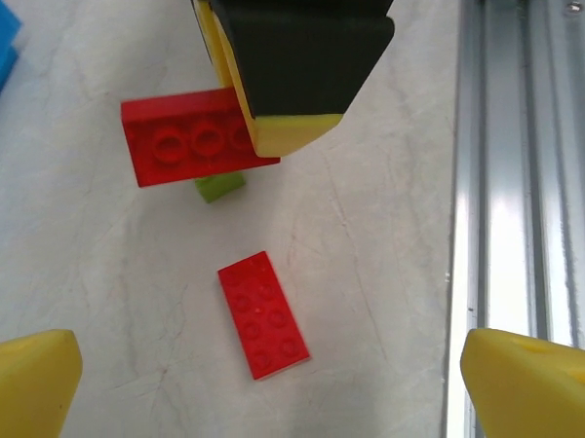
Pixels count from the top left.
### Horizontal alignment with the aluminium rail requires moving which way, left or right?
right

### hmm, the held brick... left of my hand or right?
The held brick? left.

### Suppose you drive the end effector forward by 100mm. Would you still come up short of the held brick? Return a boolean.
false

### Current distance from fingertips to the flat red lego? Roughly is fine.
118mm from the fingertips.

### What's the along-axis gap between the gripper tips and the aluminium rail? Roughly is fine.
Estimated 158mm.

